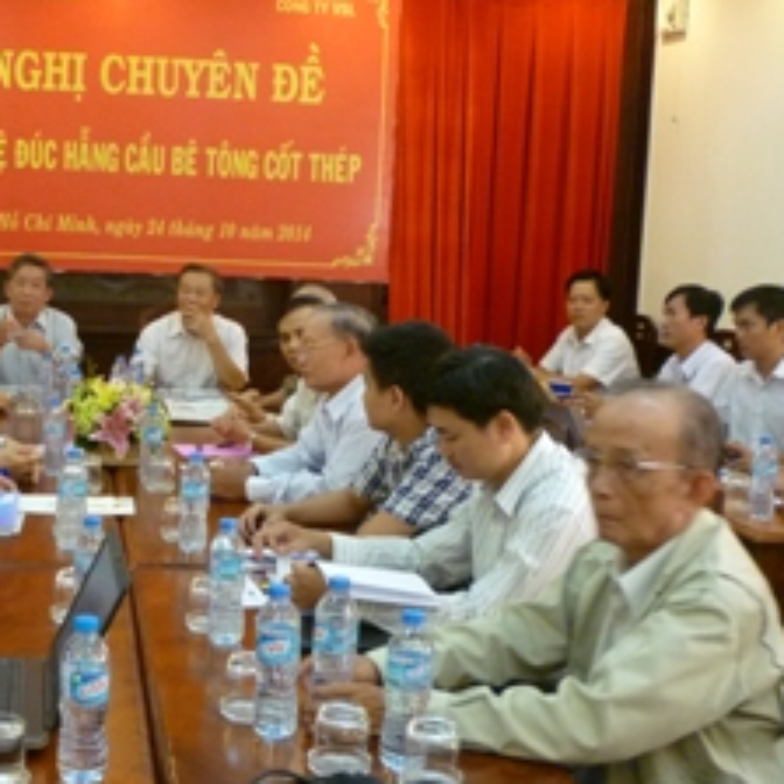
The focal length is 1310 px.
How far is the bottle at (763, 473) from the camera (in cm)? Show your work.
Edges: (768, 436), (759, 521)
Real span ≈ 23.8 cm
Span in pixels = √((768 − 759)² + (521 − 436)²) = 85 px
Depth = focal length × real span ÷ span in pixels = 1310 × 23.8 ÷ 85 = 366.8 cm
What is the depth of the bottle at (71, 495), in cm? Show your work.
Edges: (75, 448), (68, 557)
Real span ≈ 24.3 cm
Span in pixels = √((75 − 68)² + (557 − 448)²) = 109 px
Depth = focal length × real span ÷ span in pixels = 1310 × 24.3 ÷ 109 = 292.0 cm
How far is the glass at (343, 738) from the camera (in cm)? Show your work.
Edges: (338, 699), (338, 774)
Real span ≈ 10.3 cm
Span in pixels = 774 − 699 = 75 px
Depth = focal length × real span ÷ span in pixels = 1310 × 10.3 ÷ 75 = 179.9 cm
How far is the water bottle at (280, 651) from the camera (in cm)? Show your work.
Edges: (280, 579), (275, 743)
Real span ≈ 23.3 cm
Span in pixels = √((280 − 275)² + (743 − 579)²) = 164 px
Depth = focal length × real span ÷ span in pixels = 1310 × 23.3 ÷ 164 = 186.1 cm
